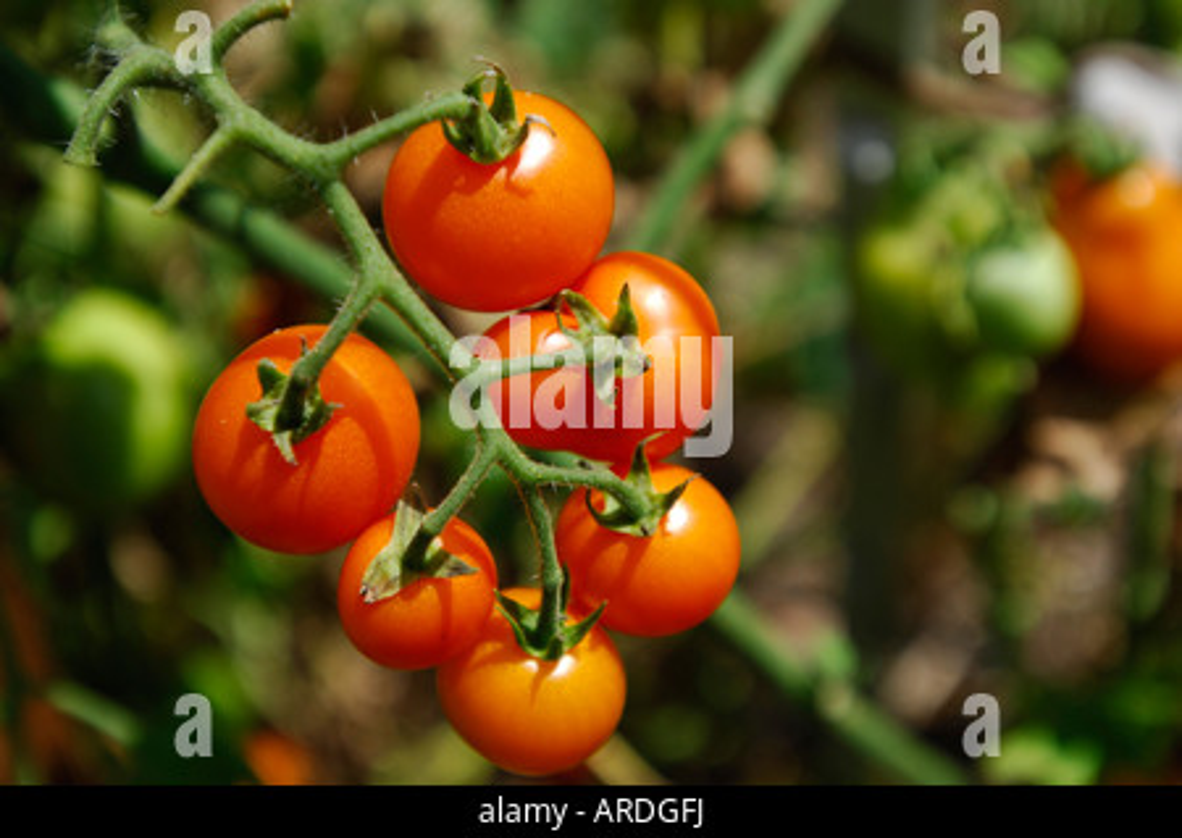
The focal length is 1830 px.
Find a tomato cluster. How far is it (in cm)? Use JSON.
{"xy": [379, 440], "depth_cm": 21.0}
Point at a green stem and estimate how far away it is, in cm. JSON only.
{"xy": [547, 571], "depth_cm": 20.7}
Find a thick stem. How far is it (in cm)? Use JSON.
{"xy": [397, 127], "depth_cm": 20.2}
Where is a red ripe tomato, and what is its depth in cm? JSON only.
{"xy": [634, 397], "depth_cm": 21.2}
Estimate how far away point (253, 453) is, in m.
0.207
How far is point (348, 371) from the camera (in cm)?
20.9
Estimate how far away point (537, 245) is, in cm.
21.2
